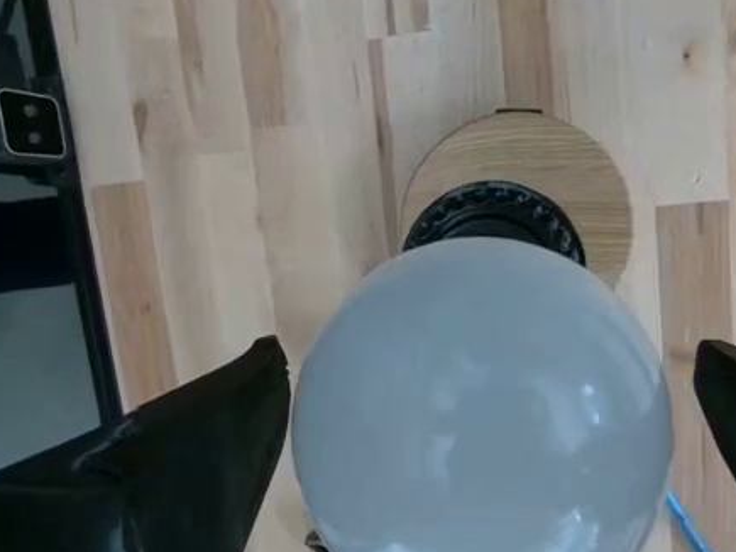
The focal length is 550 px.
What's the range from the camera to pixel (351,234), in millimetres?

approx. 383 mm

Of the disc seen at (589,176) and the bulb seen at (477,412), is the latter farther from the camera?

no

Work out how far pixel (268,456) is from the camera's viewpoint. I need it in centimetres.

approx. 9.8 cm

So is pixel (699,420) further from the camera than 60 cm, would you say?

no

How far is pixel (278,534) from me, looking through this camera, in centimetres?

approx. 43.4 cm

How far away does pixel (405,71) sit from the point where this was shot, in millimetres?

approx. 355 mm

